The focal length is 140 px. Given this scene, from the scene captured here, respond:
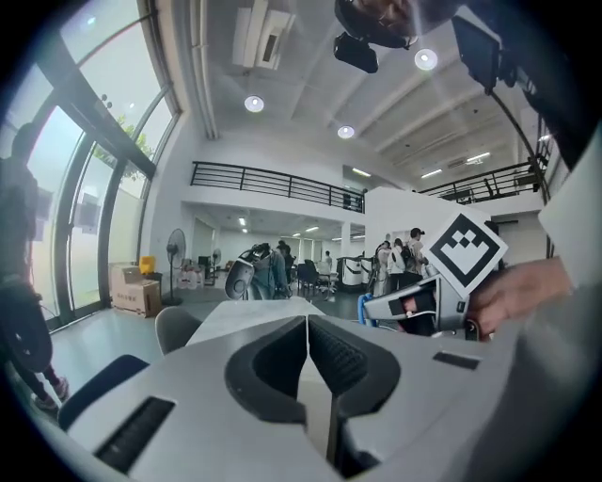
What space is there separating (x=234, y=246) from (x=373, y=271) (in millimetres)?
6085

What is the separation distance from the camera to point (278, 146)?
4.209 metres

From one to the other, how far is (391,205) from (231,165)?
504.5 centimetres

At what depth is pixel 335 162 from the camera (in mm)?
4916

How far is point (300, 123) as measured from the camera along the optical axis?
4.430 metres

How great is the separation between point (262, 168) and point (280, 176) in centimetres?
60.8

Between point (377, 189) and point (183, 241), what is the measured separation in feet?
18.864

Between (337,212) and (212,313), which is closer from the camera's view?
(212,313)

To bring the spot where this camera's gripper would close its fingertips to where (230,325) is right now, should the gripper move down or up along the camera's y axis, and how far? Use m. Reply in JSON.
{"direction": "down", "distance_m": 0.359}

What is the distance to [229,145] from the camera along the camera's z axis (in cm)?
369.6

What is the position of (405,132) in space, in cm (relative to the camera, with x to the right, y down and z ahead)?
(394.4, -423.9, 384.9)

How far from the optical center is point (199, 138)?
3.191 meters

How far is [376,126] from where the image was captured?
412.4cm

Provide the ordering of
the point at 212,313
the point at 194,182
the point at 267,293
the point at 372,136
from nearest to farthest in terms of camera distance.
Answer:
the point at 212,313, the point at 267,293, the point at 194,182, the point at 372,136

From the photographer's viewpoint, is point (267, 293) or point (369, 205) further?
point (369, 205)

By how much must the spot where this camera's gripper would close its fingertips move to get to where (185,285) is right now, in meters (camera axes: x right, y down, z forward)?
(-2.964, 1.032, 2.783)

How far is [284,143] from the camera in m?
4.274

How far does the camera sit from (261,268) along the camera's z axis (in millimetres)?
1617

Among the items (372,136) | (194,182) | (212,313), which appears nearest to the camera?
(212,313)

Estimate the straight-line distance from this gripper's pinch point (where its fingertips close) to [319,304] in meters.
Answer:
3.083

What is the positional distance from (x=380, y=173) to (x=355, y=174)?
1.211 metres

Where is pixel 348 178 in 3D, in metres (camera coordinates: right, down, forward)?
(2.105, -2.972, 6.004)

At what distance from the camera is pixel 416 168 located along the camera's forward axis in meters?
5.754

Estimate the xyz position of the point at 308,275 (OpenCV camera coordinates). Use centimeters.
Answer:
(14.7, 76.7, 326.7)

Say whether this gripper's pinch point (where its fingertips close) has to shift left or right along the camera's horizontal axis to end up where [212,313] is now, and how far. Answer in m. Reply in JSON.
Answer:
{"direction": "left", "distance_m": 0.535}

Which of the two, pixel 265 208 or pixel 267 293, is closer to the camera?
pixel 267 293

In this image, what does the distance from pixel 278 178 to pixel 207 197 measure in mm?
2195
